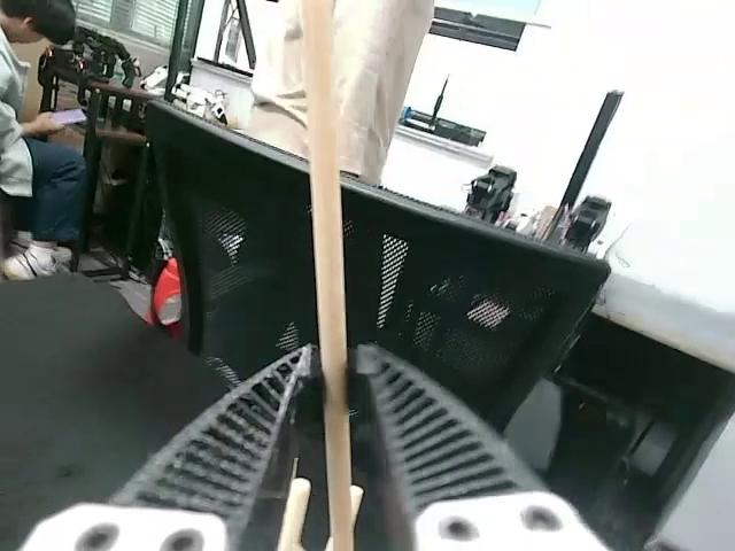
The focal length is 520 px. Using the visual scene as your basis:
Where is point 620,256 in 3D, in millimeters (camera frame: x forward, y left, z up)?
(1812, -898, 39)

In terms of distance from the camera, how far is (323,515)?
1.236 feet

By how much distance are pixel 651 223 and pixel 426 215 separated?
1.628 m

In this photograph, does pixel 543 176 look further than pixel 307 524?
Yes

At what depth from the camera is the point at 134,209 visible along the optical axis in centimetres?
200.9

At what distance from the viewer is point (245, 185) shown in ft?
1.527

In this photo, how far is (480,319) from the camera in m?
0.442

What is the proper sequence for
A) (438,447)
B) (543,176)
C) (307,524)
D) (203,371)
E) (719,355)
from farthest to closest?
(543,176), (719,355), (203,371), (307,524), (438,447)

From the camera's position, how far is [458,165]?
217.5cm

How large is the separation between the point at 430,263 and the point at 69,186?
1566 mm

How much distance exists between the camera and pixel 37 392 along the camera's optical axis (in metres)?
0.419

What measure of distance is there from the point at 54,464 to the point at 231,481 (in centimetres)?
35.1

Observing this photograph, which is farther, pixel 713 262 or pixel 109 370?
pixel 713 262

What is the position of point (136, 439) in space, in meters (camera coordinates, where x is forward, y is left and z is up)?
(0.399, 0.171, -0.130)

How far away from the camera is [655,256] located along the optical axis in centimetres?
174.6

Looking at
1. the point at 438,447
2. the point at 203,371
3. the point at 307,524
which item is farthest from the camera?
the point at 203,371

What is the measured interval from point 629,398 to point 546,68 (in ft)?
3.976

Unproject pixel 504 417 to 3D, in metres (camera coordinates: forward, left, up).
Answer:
(0.493, -0.136, -0.141)

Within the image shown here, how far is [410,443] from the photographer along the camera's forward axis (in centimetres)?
8.9

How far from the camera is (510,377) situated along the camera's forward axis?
46.5 centimetres

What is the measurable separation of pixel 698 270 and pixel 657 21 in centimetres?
81.9

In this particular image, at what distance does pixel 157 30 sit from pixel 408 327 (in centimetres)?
293.1
